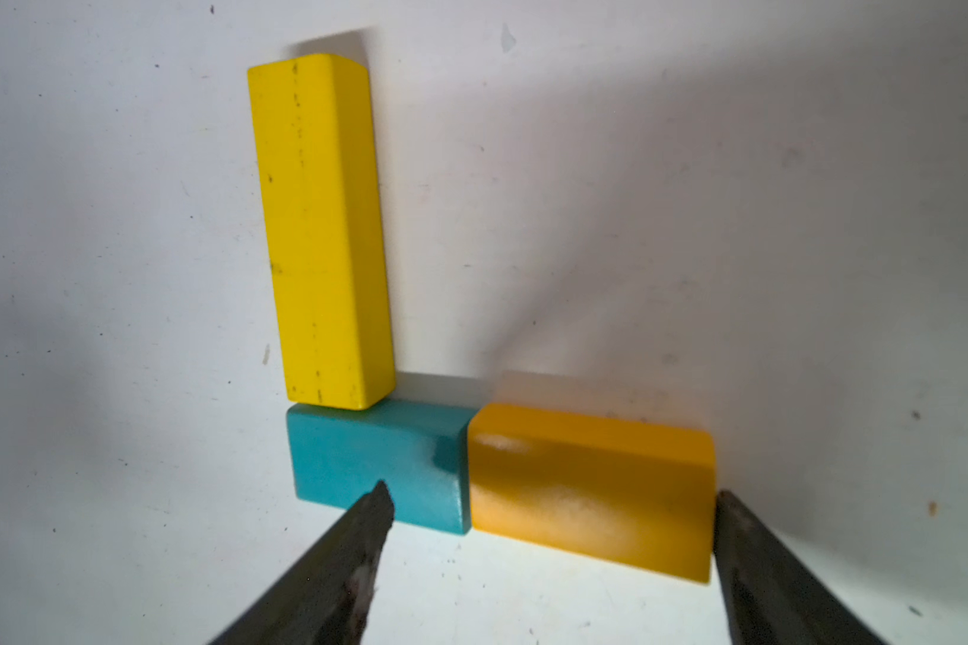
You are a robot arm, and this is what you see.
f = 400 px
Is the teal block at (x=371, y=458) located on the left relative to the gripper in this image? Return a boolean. true
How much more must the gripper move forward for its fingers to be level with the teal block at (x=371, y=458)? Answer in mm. ~19 millimetres
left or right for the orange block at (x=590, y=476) right
